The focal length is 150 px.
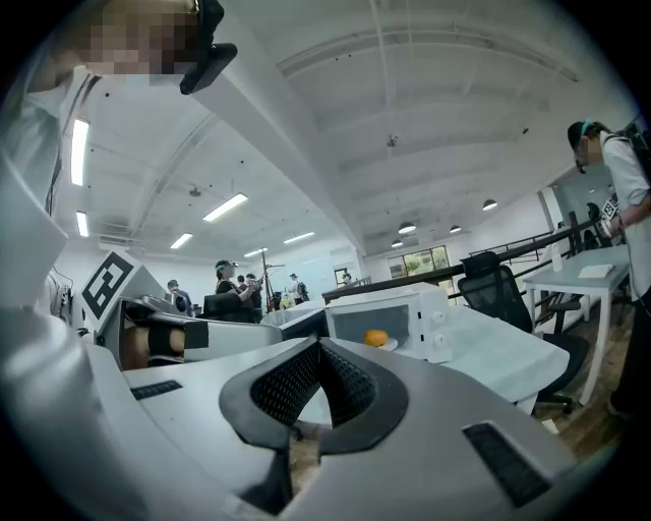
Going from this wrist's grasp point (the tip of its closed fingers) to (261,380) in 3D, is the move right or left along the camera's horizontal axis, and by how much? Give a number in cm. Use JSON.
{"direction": "left", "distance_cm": 2.0}

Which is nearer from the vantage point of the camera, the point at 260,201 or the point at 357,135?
the point at 357,135

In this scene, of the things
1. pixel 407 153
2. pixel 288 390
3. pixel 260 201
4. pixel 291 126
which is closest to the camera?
pixel 288 390

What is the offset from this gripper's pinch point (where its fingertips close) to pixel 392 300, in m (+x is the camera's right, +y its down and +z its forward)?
(0.233, 0.075, 0.360)

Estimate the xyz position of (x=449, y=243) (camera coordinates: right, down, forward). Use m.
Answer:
(4.955, -0.685, 5.019)

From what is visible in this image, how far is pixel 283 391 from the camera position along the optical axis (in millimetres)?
67

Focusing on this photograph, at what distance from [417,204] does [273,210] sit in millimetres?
4730

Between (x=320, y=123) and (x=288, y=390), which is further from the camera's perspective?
(x=320, y=123)

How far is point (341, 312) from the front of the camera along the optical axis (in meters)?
0.529

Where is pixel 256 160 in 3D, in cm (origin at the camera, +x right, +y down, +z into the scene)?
(-124.2, -191.2, 248.1)

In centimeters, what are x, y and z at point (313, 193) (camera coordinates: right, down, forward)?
(-10.2, -78.6, 170.7)

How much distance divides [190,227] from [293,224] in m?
3.327

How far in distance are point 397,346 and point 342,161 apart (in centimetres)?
341.7

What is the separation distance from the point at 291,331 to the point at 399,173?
4.288 metres

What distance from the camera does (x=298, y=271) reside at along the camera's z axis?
18.736ft

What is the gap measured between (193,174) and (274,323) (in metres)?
3.109

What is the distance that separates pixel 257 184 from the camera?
3.156 meters

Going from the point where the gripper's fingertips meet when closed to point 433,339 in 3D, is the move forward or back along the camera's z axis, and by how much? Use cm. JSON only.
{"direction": "forward", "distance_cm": 27.8}

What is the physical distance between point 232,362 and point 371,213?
220.89 inches

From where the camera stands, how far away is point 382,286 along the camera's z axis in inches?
47.07

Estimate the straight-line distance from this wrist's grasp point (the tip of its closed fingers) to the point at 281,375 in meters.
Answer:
0.042

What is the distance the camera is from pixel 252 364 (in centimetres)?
6.5

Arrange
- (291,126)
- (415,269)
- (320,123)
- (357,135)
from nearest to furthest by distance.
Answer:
(291,126) → (320,123) → (357,135) → (415,269)

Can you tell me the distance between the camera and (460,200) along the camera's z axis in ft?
13.883

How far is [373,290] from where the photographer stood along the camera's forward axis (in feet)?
3.985

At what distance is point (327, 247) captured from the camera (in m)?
5.764

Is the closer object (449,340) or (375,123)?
(449,340)
